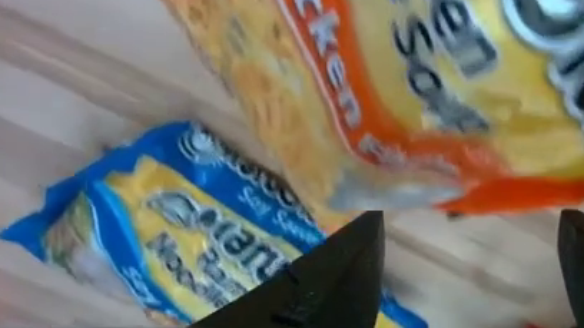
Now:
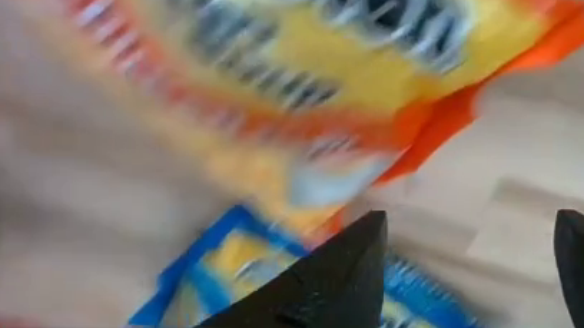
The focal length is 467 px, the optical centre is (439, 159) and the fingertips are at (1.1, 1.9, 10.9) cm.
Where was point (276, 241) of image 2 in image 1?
[195, 176]
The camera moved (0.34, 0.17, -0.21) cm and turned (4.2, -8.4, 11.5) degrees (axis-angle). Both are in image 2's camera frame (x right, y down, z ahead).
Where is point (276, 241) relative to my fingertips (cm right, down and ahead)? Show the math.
In image 1: (195, 176)
Lens distortion: small
With the camera's turn undone = (195, 176) rotated by (-4.2, 8.4, -11.5) degrees = (285, 247)
Parallax in x = 285 - 276 = 9 px, too small to triangulate
Estimated depth ≈ 17.0 cm
Right of the camera = (x - centre x) · depth / focal length = (276 - 439) · 17.0 / 467 = -5.9 cm
Down from the camera = (y - centre y) · depth / focal length = (241 - 159) · 17.0 / 467 = 3.0 cm
From the fingertips = (right, down, depth) - fingertips = (-5.9, 3.0, 17.0) - (1.1, 1.9, 10.9) = (-7.0, 1.1, 6.1) cm
Would closing now pinch that exact spot? no
